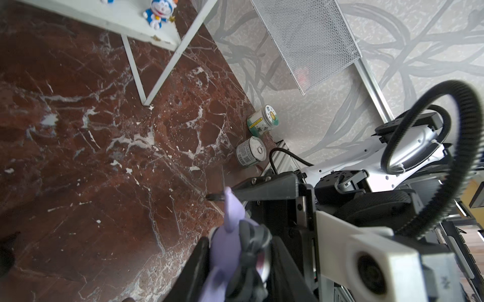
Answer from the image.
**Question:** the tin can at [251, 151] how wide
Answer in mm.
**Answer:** A grasp on the tin can at [251, 151] requires a jaw opening of about 94 millimeters.

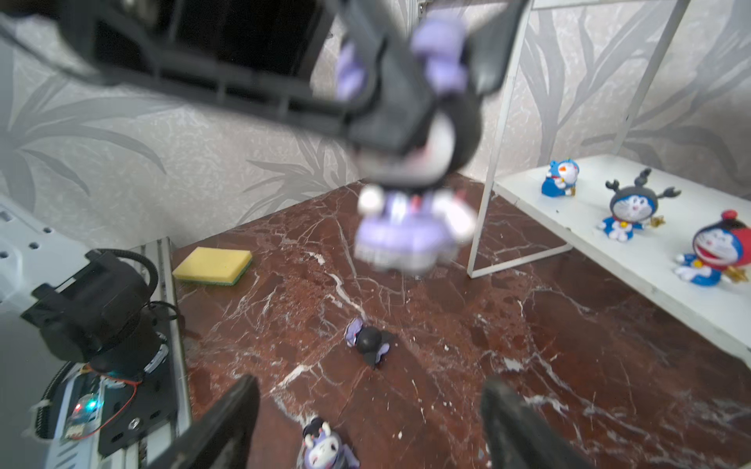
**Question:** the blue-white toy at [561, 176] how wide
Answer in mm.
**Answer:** A grasp on the blue-white toy at [561, 176] requires a jaw opening of about 34 millimeters.

